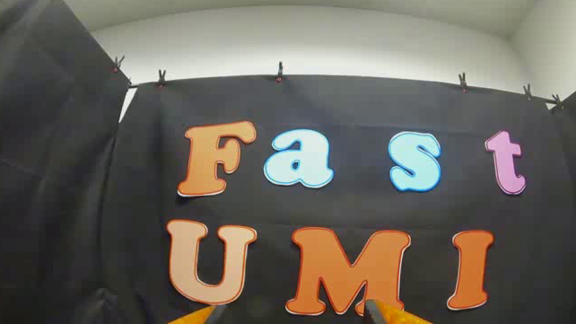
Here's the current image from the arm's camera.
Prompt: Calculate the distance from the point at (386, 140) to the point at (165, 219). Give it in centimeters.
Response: around 81.9 centimeters

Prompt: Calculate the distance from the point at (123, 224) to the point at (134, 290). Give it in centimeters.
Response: around 26.1 centimeters

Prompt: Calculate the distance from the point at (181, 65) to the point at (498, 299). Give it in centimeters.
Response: around 260.7 centimeters

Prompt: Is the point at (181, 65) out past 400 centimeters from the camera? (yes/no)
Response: no

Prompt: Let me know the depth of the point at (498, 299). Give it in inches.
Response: around 24.0 inches

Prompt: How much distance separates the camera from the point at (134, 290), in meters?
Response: around 0.759 meters

